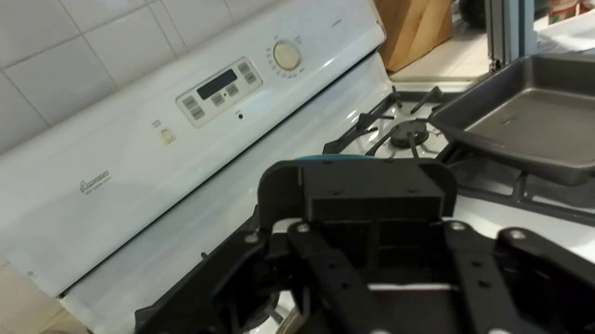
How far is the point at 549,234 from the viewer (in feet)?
1.224

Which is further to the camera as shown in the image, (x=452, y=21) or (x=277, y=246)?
(x=452, y=21)

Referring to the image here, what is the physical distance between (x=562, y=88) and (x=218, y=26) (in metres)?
0.567

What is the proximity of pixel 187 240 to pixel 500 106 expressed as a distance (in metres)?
0.544

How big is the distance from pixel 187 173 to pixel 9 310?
1.161 feet

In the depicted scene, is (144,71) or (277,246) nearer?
(277,246)

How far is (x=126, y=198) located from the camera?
473 millimetres

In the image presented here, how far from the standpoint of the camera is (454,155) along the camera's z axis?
0.482 m

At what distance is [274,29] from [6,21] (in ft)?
1.239

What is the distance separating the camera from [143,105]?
0.488 m

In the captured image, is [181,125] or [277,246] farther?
[181,125]

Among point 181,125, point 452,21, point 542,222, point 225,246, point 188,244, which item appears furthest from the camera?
point 452,21

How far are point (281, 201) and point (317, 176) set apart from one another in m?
0.024

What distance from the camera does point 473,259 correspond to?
0.098 meters

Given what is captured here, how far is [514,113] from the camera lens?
517mm

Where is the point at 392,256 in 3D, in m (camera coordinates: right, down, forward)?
(0.037, 0.034, 0.135)

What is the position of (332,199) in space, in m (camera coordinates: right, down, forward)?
(0.012, 0.011, 0.126)

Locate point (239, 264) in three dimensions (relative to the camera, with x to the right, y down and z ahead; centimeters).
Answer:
(-1.8, 2.9, 10.4)

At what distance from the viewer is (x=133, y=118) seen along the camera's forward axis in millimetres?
480

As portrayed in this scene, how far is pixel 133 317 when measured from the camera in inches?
20.16

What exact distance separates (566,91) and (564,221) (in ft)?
0.778

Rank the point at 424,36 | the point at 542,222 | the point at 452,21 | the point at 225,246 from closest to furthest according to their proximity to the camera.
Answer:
the point at 225,246 < the point at 542,222 < the point at 424,36 < the point at 452,21

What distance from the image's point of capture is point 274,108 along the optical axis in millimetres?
596
